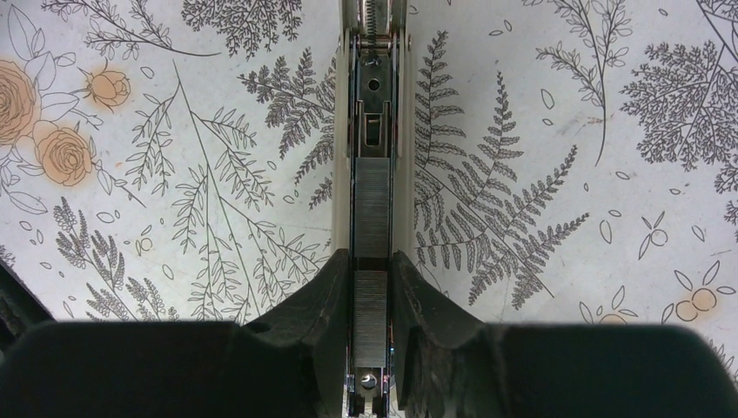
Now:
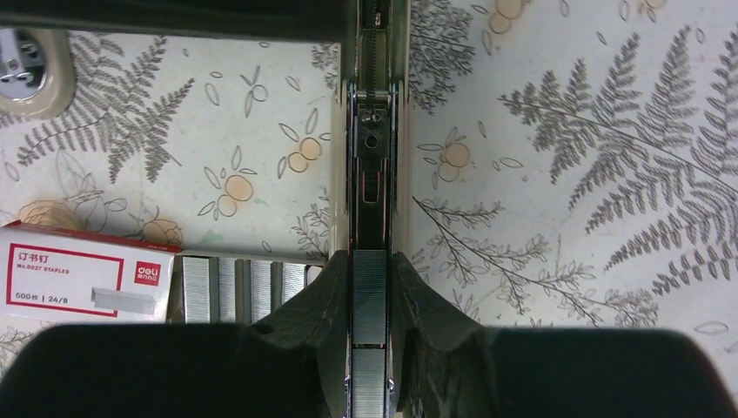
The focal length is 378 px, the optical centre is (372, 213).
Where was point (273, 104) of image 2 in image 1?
[672, 250]
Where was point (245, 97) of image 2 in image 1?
[643, 240]
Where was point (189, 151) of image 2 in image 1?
[566, 284]
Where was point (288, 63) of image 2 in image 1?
[698, 213]
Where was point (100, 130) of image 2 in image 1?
[470, 249]
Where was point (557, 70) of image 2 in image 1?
out of view
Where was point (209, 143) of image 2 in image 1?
[591, 279]
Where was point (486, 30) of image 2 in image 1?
out of view
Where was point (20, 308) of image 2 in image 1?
out of view
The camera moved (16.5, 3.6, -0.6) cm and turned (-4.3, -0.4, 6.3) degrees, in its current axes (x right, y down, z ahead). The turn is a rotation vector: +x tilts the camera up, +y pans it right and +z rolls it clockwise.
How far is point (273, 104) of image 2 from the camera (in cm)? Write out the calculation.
Same point in image 1: (672, 250)
Lens distortion: small
With the camera's turn undone = (672, 250) rotated by (4.3, 0.4, -6.3) degrees = (677, 188)
Shift in x = 677 - 273 = 404 px
Pixels from centre = 677 - 372 = 305 px
Depth = (focal length * move right - pixels from centre * move ahead) / shift = (378 * 16.5 - 305 * (-0.6)) / 404 = (6237 - (-183)) / 404 = 6420 / 404 = 15.9 cm
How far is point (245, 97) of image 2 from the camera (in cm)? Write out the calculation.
Same point in image 1: (643, 240)
Lens distortion: small
With the camera's turn undone = (643, 240) rotated by (4.3, 0.4, -6.3) degrees = (647, 182)
Shift in x = 647 - 245 = 402 px
Pixels from centre = 647 - 372 = 275 px
Depth = (focal length * move right - pixels from centre * move ahead) / shift = (378 * 16.5 - 275 * (-0.6)) / 402 = (6237 - (-165)) / 402 = 6402 / 402 = 15.9 cm
